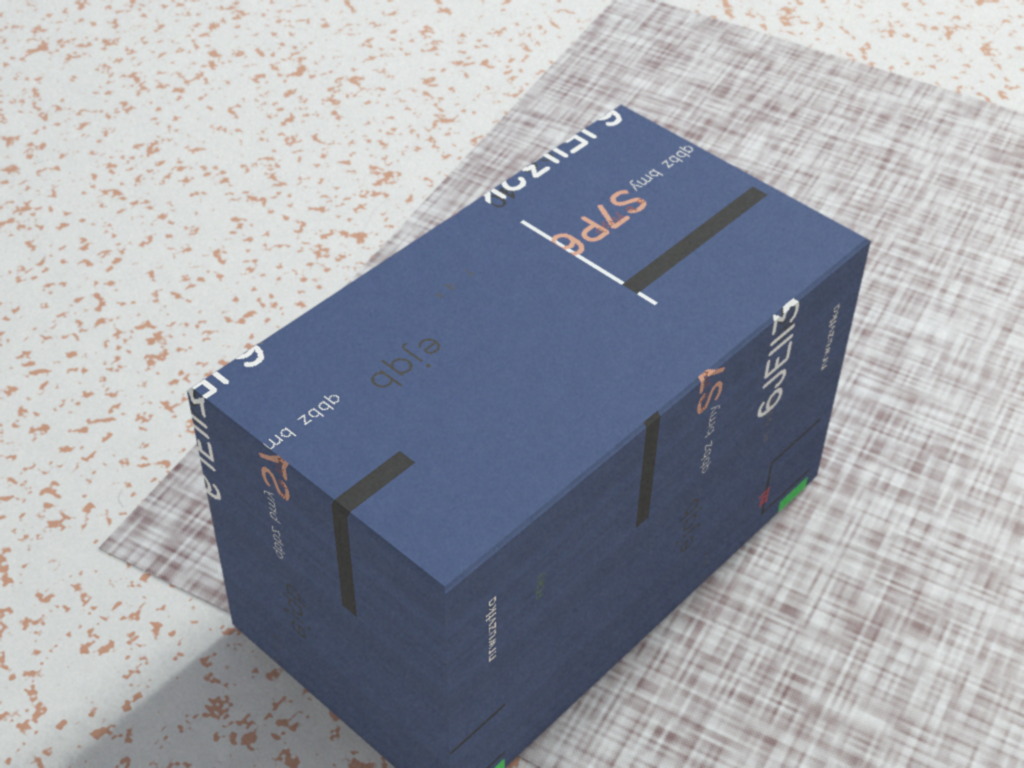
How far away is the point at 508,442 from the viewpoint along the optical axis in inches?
10.99

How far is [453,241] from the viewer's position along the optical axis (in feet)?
1.038

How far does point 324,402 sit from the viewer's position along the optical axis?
28.5 centimetres

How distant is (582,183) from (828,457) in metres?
0.096

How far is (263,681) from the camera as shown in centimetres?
33.1

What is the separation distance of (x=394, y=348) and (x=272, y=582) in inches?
2.11

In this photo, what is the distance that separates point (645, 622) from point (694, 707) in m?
0.020

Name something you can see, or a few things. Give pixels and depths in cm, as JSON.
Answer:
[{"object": "box", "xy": [525, 438], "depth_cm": 28.0}]

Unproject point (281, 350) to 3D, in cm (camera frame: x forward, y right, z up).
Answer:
(29.4, -4.3, 0.6)

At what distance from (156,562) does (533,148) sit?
173mm

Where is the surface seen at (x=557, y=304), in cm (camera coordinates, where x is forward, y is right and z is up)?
(30.4, 0.9, 1.5)

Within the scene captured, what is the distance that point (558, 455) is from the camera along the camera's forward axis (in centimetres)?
27.7

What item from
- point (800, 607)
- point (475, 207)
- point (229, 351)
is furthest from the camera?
point (229, 351)

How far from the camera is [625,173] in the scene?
1.089ft

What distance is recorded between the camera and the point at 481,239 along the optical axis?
31.7 cm

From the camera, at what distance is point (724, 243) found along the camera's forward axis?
31.7 cm

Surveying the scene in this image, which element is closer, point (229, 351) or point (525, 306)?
point (525, 306)

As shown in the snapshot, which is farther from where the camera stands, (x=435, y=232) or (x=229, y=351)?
(x=229, y=351)
